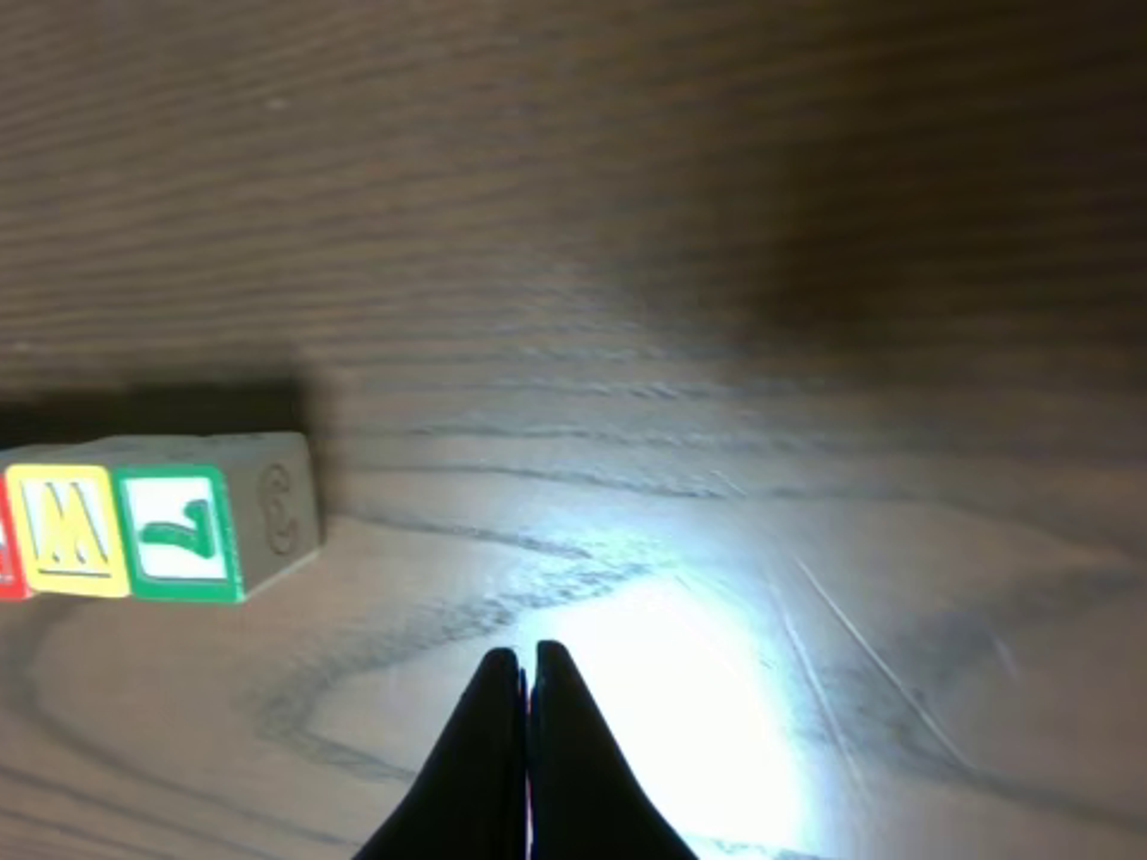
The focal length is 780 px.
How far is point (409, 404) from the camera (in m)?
0.170
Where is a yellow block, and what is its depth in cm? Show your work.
Pixel: (58, 493)
Edge pixels: (57, 467), (77, 592)
Span in the image = sqrt((77 - 57)**2 + (592 - 467)**2) = 127 px
Actual span ~ 2.8 cm
Depth = focal length * actual span / span in the image = 780 * 2.8 / 127 = 17.2 cm
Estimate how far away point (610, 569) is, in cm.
16.3
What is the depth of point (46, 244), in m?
0.194
